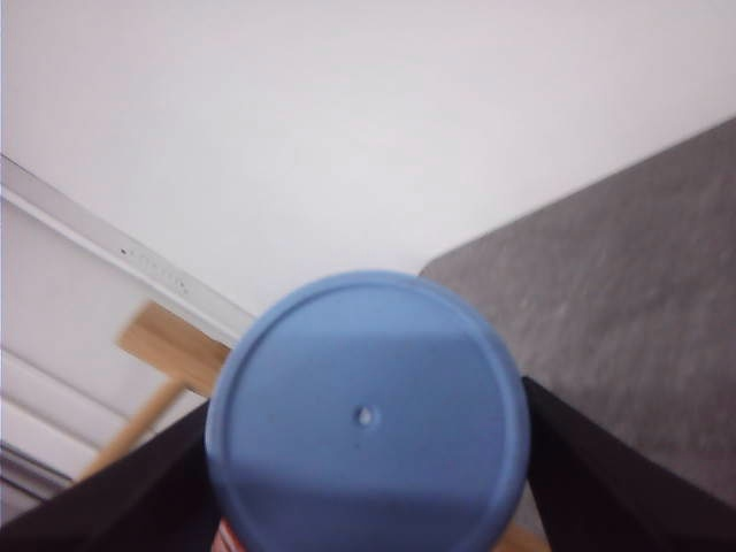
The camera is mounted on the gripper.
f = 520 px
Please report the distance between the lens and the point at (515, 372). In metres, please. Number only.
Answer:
0.092
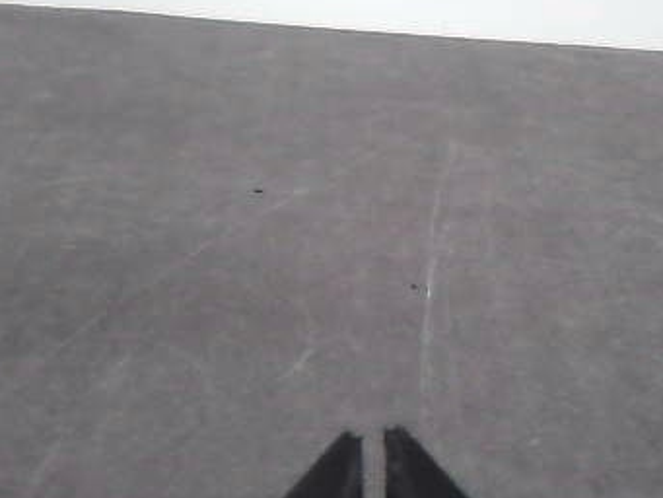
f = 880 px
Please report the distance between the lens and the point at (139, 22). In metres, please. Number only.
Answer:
0.684
